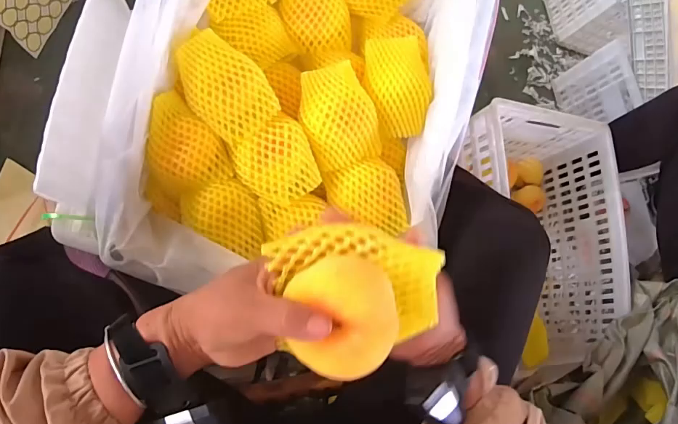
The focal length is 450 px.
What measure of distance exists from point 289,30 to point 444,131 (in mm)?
217

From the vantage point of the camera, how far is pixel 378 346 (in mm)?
267

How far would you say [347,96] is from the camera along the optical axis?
472 mm

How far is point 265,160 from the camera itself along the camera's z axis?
45.7cm

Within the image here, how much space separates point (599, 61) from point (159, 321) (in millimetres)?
1059

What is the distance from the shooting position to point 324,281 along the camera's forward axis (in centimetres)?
25.8

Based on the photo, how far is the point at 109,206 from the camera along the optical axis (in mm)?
387

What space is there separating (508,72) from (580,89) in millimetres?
207

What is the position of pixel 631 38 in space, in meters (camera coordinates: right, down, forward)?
(0.717, -0.402, 0.849)

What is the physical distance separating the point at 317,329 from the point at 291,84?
0.331 m

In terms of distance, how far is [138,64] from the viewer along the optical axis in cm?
38.6

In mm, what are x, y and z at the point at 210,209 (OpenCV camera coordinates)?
(-133, -1, 448)

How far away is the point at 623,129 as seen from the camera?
0.775 m

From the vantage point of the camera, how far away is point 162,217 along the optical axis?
466 millimetres

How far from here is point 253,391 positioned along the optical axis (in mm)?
523

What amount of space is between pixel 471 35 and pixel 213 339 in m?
0.416

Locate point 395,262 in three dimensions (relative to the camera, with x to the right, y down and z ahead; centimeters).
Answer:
(3.6, 3.2, 28.2)
